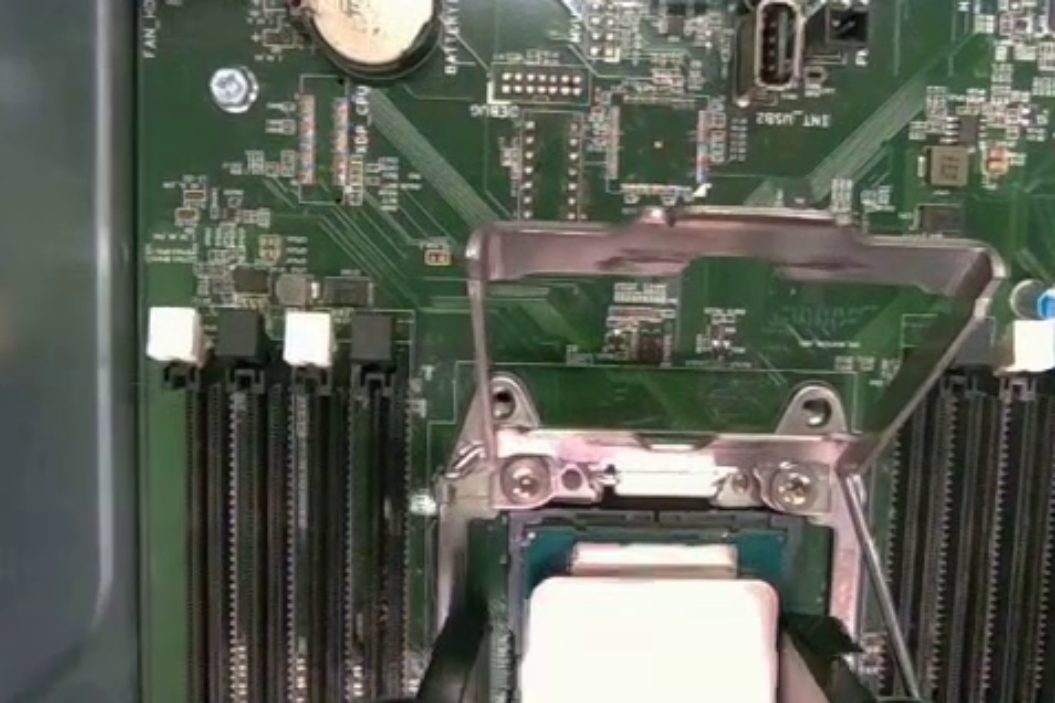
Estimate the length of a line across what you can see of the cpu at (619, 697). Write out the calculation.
Physical span ≈ 4.3 cm
Edges: (520, 697), (775, 697)
Span in the image = 775 - 520 = 255 px
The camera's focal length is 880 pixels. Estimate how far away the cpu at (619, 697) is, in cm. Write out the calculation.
Depth = focal length × physical span / span in the image = 880 × 4.3 / 255 = 14.8 cm
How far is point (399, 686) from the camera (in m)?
0.159
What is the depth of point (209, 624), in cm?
15.5
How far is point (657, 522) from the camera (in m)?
0.153
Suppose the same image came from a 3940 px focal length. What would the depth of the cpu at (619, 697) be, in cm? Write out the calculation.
Depth = focal length × physical span / span in the image = 3940 × 4.3 / 255 = 66.4 cm
